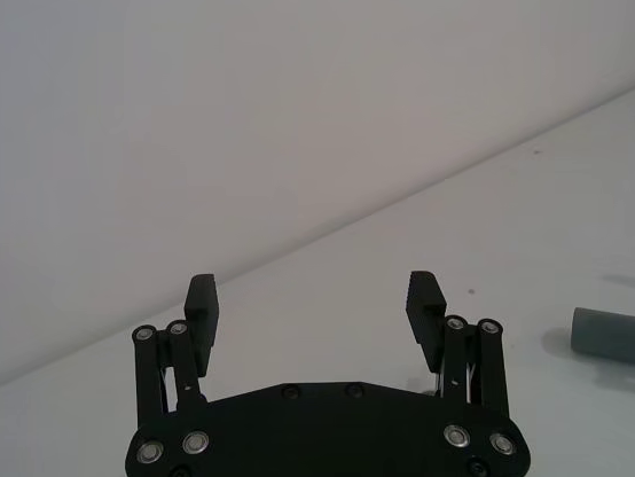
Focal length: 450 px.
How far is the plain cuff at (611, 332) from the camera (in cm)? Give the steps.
Real span ≈ 2.7 cm
Endpoints: (608, 356), (615, 313)
Apparent span = sqrt((615 - 608)^2 + (356 - 313)^2) = 44 px
Distance = focal length * real span / apparent span = 450 * 2.7 / 44 = 27.6 cm
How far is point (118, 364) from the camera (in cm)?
31.4
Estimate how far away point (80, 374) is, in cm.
30.8
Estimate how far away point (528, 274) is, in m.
0.352
